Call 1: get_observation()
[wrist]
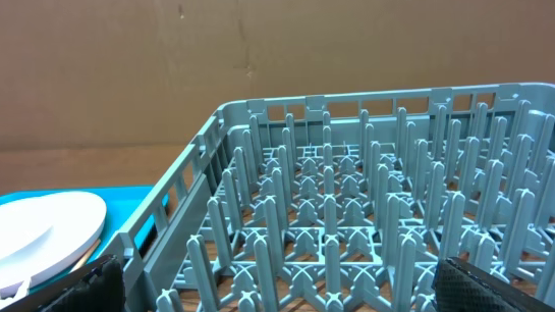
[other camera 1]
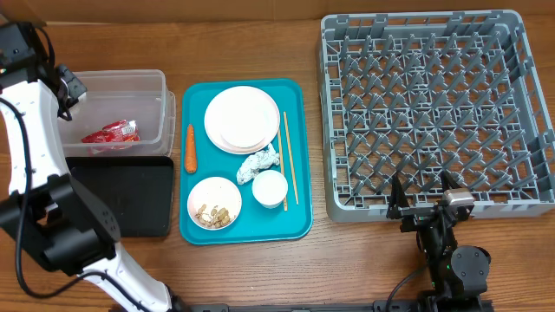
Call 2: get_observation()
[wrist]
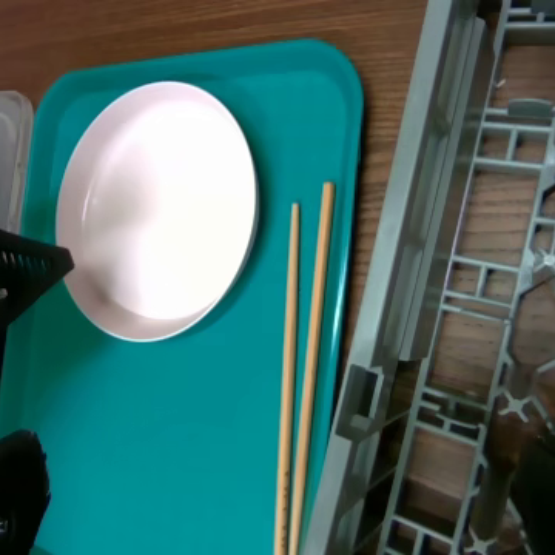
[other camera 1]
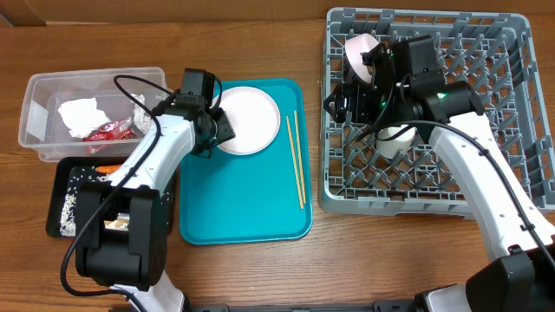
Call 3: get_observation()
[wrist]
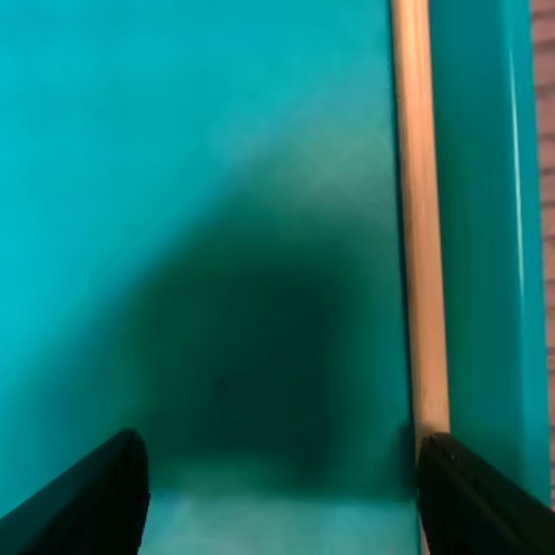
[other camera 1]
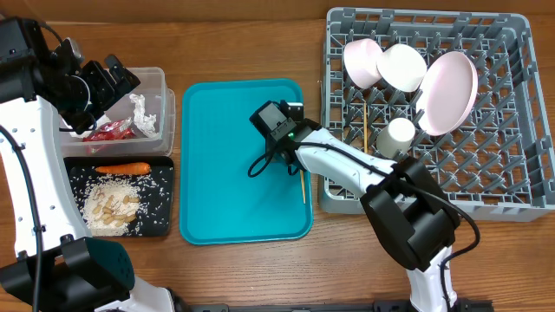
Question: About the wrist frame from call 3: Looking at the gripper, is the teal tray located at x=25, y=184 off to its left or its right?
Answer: To line up with the teal tray located at x=25, y=184, the gripper must shift left.

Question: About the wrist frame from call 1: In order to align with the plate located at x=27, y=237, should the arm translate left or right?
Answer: Measured against the claw, the plate located at x=27, y=237 lies left.

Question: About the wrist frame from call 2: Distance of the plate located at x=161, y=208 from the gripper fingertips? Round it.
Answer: The plate located at x=161, y=208 lies roughly 12 inches from the fingertips.

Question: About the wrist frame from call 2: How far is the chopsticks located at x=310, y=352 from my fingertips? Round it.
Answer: The distance separating the chopsticks located at x=310, y=352 from the fingertips is 8 inches.

